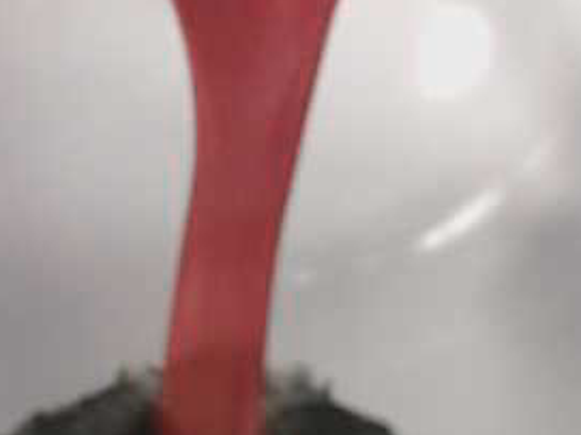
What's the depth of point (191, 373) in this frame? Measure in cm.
15.6 cm.
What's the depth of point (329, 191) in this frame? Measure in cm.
23.0 cm.
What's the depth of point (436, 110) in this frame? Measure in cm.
22.3 cm.
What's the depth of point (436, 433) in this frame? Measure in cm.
20.3 cm.
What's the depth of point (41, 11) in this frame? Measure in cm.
22.8 cm.
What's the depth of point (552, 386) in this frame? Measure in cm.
19.4 cm.
